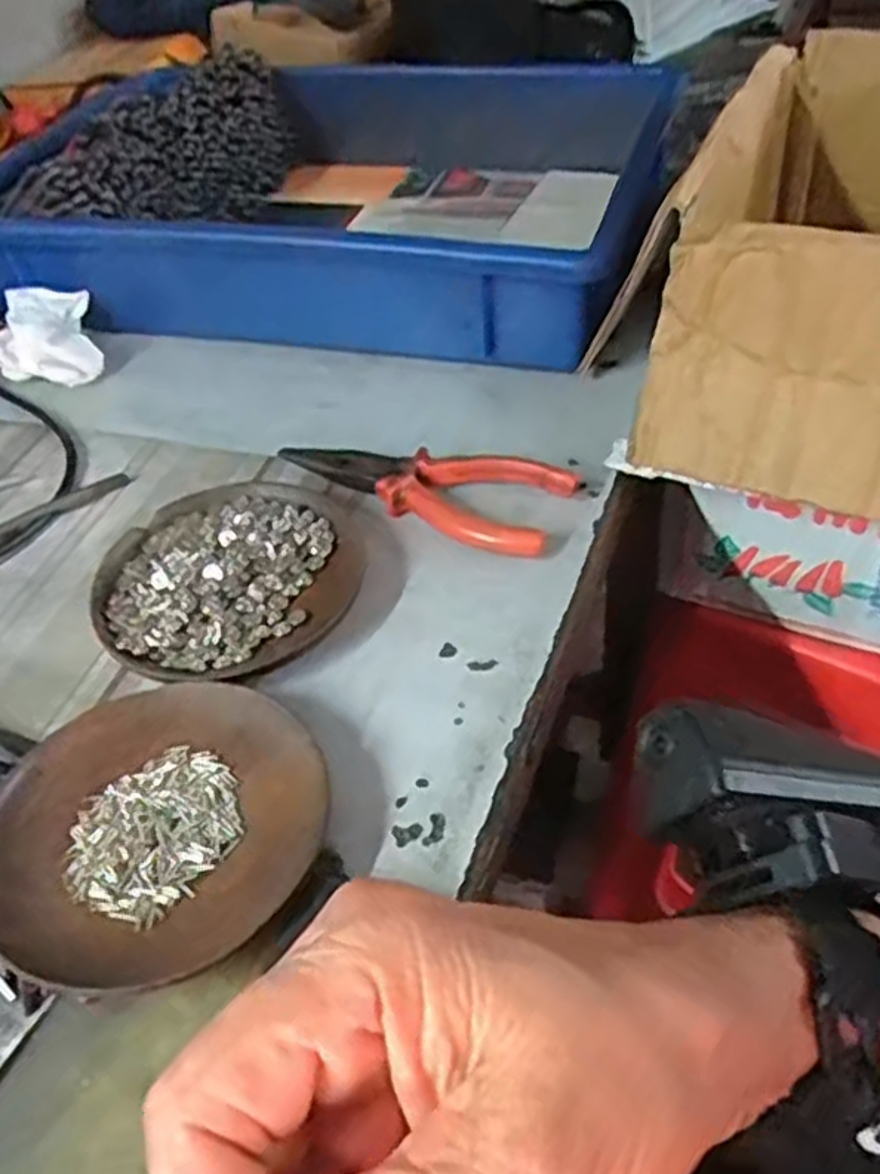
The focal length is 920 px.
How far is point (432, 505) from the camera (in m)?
0.434
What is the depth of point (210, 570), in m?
0.391
